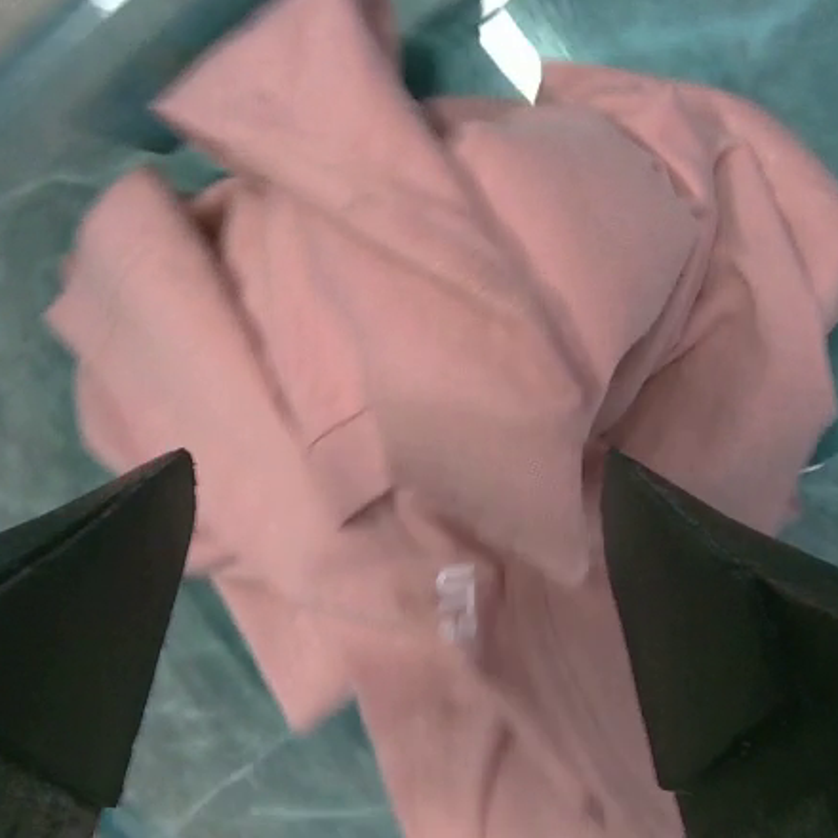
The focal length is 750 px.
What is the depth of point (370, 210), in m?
0.165
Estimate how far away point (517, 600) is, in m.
0.197
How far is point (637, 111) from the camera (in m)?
0.204
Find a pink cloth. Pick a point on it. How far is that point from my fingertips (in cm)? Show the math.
Where the fingertips would meet: at (393, 470), depth ≈ 14.9 cm
Pink cloth: at (399, 334), depth ≈ 17.3 cm
Forward = object depth − fingertip depth = 17.3 − 14.9 = 2.4 cm
Right of the fingertips ≈ 0.0 cm
Down from the fingertips ≈ -2.8 cm
Total distance = √(forward² + right² + down²) = √(2.4² + 0.0² + (-2.8)²) = 3.7 cm
